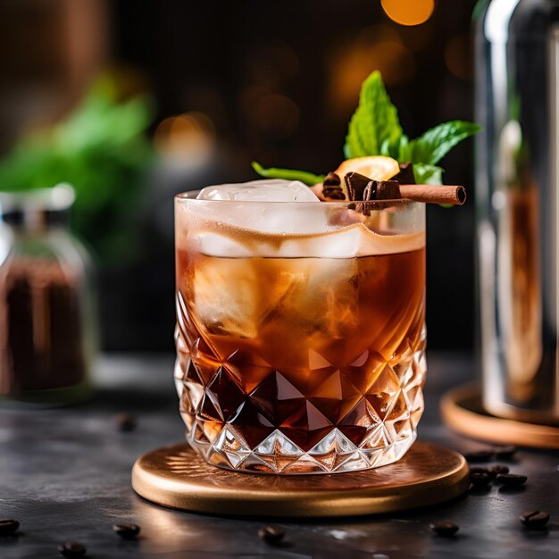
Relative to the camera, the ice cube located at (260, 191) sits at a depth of 0.54 metres.
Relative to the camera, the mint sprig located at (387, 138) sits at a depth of 0.58 metres.
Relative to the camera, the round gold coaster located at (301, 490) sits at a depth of 0.51 metres.
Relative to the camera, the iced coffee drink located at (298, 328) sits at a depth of 0.53 metres.
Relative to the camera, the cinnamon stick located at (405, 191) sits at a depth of 0.54 metres.
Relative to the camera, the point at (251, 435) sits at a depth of 0.54 metres.
